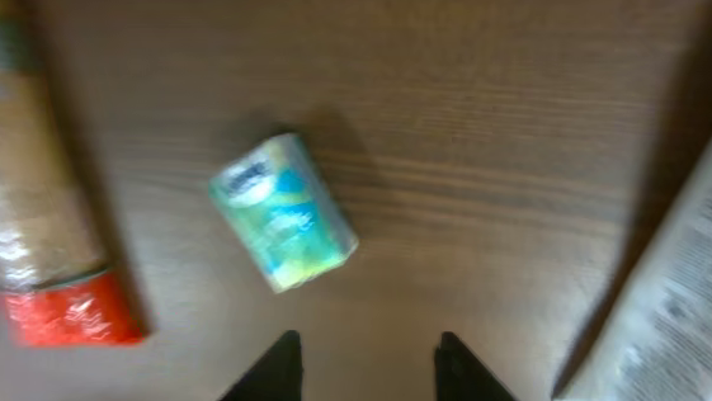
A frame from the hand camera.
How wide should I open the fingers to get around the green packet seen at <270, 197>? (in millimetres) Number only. 53
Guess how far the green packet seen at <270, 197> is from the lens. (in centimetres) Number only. 21.1
